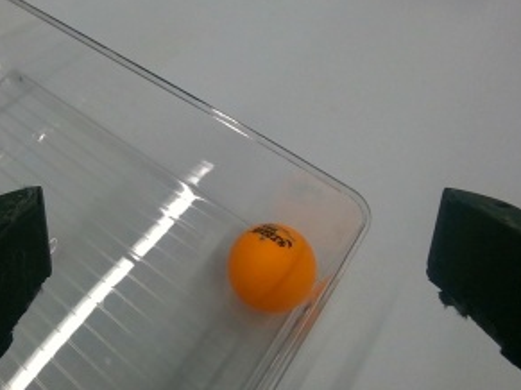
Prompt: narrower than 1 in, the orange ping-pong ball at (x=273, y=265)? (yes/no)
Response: no

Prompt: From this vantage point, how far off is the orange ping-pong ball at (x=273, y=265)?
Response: roughly 16.5 cm

